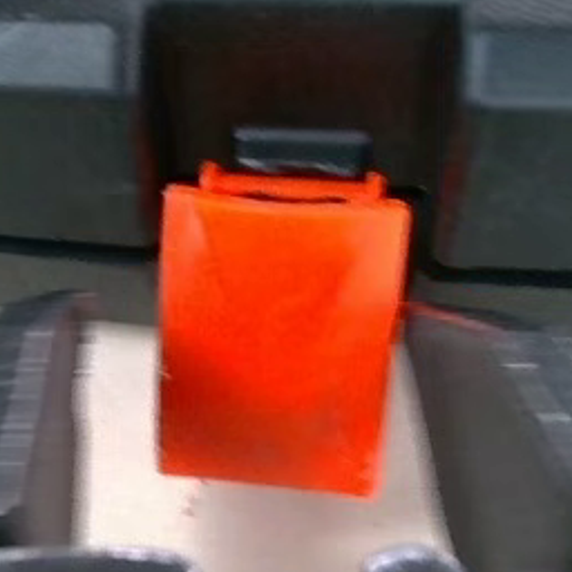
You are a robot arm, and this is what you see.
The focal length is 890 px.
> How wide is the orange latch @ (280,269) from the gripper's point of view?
Maybe 1.1 inches.
